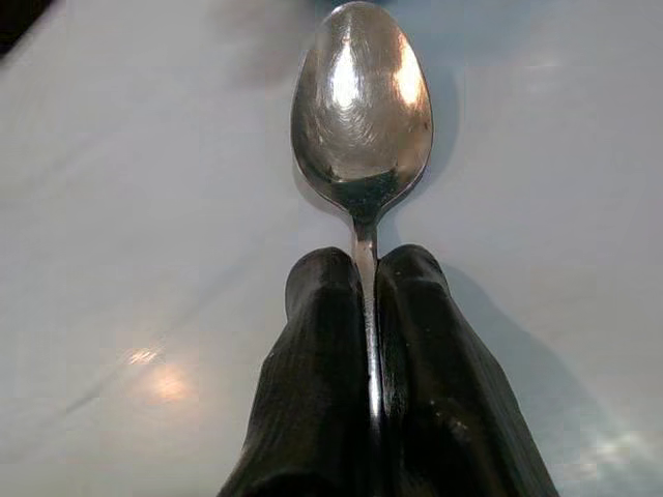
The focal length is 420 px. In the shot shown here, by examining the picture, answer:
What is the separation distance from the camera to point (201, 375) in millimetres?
106

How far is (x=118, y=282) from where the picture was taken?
0.406 feet

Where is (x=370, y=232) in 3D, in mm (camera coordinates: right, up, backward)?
(11, 3, -113)

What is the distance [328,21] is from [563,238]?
84 millimetres

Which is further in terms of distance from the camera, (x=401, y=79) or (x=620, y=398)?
(x=401, y=79)

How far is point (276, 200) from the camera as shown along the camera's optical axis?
119 millimetres

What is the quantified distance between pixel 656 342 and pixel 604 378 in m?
0.01

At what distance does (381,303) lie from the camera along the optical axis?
0.08m

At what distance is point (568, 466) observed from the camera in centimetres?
8.1

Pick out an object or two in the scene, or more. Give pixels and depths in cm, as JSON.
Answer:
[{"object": "metal spoon", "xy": [361, 114], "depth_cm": 11.5}]

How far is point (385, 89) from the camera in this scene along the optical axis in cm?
11.4

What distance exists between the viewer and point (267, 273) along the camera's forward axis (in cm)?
11.4

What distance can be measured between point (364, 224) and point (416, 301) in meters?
0.04

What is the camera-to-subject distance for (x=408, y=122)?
11.5 cm

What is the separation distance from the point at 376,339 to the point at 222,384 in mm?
42

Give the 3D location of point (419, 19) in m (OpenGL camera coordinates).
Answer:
(0.028, 0.069, -0.130)

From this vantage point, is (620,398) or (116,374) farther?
(116,374)
